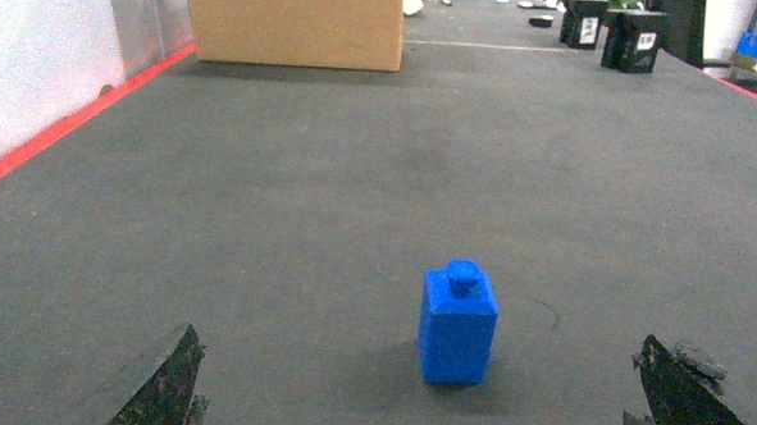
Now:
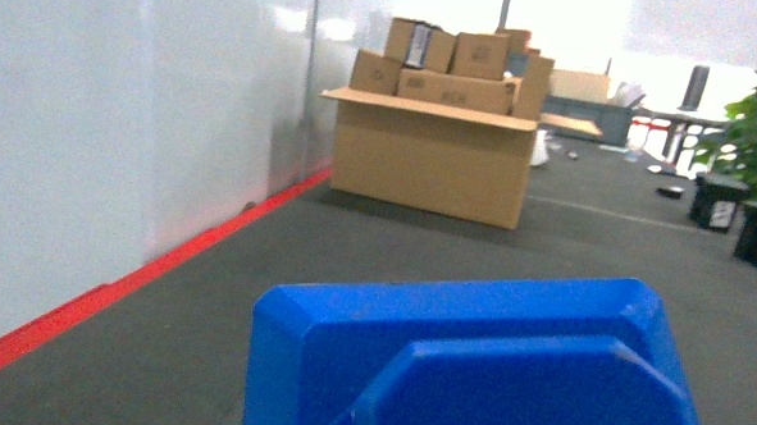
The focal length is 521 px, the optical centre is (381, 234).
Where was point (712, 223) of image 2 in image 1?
[581, 40]
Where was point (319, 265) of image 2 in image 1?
[200, 131]
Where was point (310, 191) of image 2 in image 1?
[175, 66]
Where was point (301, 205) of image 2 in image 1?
[167, 80]
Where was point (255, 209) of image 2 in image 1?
[114, 91]
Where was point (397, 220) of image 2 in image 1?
[276, 80]
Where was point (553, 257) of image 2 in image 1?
[440, 90]
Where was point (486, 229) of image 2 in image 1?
[370, 75]
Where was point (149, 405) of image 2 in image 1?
[34, 284]
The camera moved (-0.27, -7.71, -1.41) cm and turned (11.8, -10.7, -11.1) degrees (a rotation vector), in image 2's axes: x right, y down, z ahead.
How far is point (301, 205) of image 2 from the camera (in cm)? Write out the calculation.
Same point in image 1: (167, 80)
Lens distortion: small
Corrected for the turn = (167, 80) rotated by (-11.8, 10.7, 11.1) degrees = (300, 170)
Parallax in y = 170 − 205 = -35 px
Pixels from centre = 170 − 234 = -64 px
Depth = (focal length × move down − pixels from centre × move ahead) ÷ parallax = (521 × (-7.71) − (-64) × (-1.41)) ÷ (-35) = (-4016.91 − 90.24) ÷ (-35) = -4107.15 ÷ (-35) = 117.3 cm
